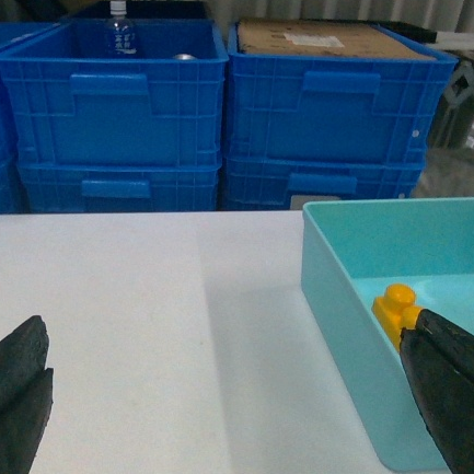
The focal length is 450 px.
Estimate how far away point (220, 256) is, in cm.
55.9
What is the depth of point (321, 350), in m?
0.424
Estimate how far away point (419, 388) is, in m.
0.097
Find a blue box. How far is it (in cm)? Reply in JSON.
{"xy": [89, 110], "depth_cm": 61.7}
